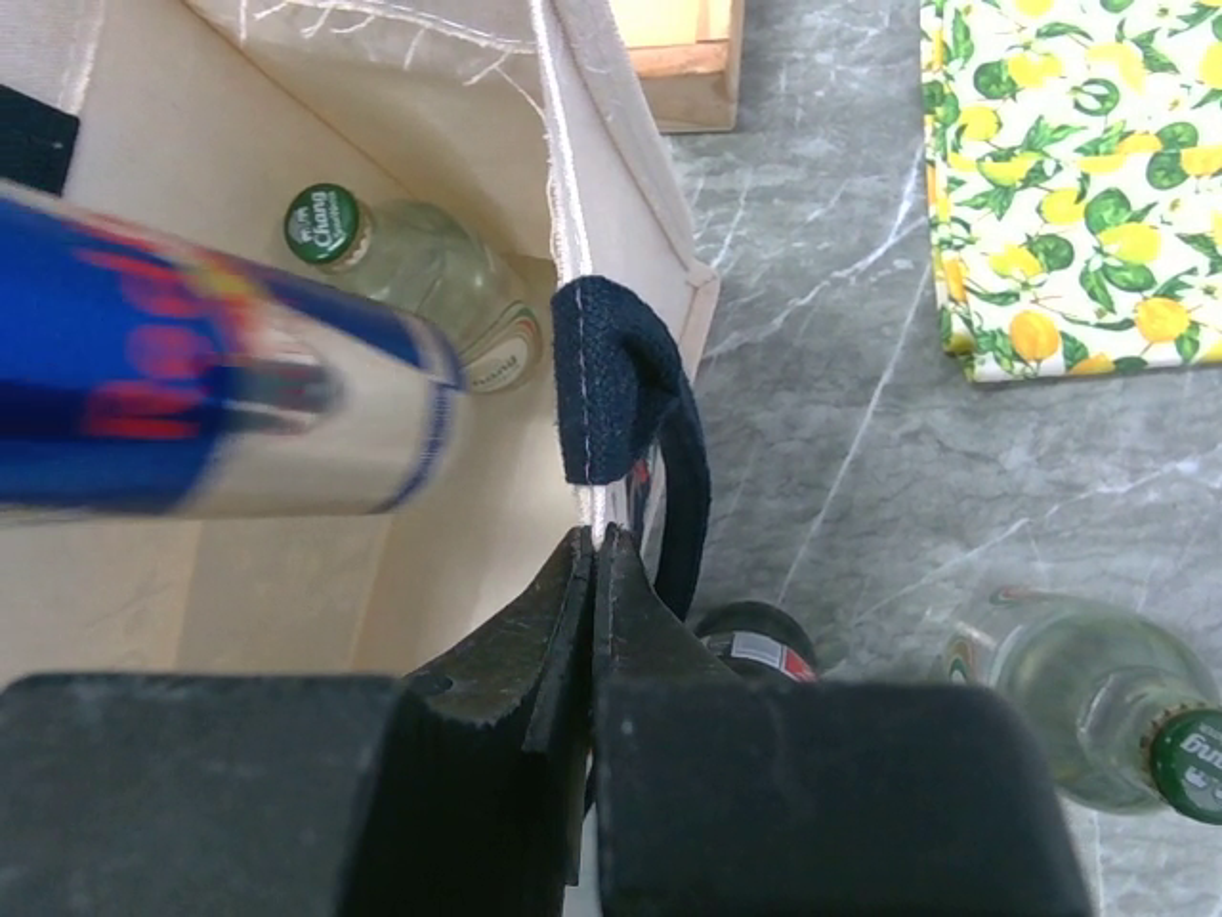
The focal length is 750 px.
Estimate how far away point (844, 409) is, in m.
0.366
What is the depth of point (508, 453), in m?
0.391
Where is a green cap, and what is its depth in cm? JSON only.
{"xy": [1186, 749], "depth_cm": 17.8}
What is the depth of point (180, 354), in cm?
11.2
